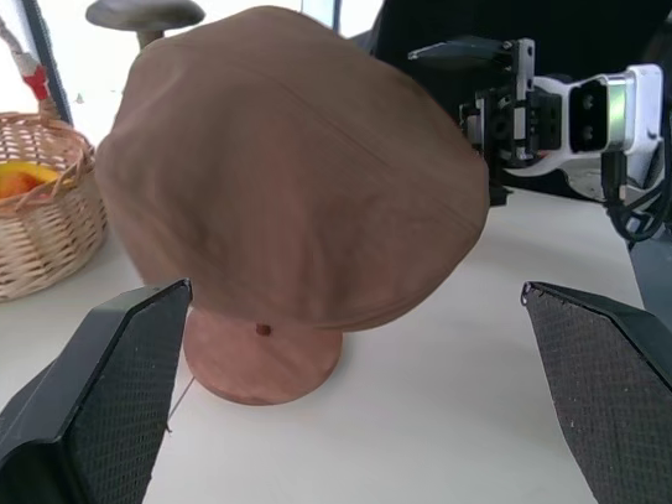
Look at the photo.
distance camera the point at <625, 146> Roughly 28.6 centimetres from the viewpoint.
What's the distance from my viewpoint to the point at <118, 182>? Maybe 23.9 centimetres.
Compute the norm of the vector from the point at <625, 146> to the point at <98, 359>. Around 30.6 centimetres.
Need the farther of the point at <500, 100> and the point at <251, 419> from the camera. Farther: the point at <251, 419>
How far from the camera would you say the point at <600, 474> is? I'd say 8.0 centimetres.
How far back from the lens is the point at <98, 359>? About 6.6 centimetres.
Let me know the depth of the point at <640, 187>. 31.4 centimetres.
